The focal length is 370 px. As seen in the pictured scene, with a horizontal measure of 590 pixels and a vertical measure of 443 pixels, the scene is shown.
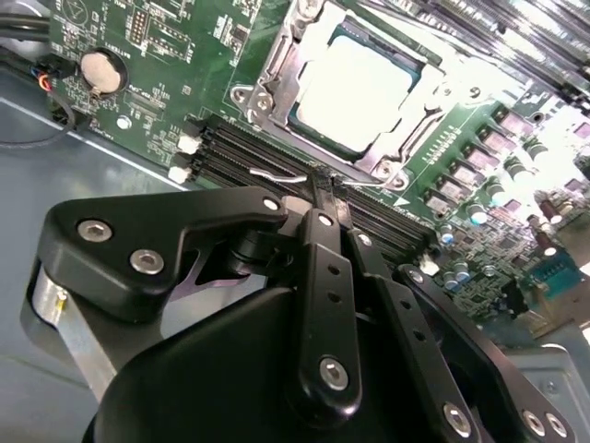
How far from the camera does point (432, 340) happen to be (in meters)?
0.084

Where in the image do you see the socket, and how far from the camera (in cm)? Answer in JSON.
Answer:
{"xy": [246, 98], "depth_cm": 18.0}

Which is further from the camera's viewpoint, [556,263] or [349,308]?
[556,263]

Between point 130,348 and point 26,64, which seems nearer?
point 130,348

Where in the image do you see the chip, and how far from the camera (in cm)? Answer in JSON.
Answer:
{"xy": [355, 84], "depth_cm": 16.1}

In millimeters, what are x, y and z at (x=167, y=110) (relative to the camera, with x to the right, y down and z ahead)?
(-66, -58, 192)

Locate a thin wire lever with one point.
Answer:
[289,179]

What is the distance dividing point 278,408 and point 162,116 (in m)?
0.173

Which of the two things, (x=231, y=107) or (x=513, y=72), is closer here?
(x=513, y=72)

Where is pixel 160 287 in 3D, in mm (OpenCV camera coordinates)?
(-25, 13, 69)

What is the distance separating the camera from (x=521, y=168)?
0.574ft

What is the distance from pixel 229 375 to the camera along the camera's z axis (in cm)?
6.2

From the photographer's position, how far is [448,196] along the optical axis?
0.188m

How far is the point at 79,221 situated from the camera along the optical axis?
72mm

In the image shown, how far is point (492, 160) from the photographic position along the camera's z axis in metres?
0.177

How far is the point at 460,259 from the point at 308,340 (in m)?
0.183

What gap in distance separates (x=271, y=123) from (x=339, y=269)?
0.111 metres

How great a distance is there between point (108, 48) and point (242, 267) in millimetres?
142

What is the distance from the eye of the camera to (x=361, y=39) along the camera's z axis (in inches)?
5.98

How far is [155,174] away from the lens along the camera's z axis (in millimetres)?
210
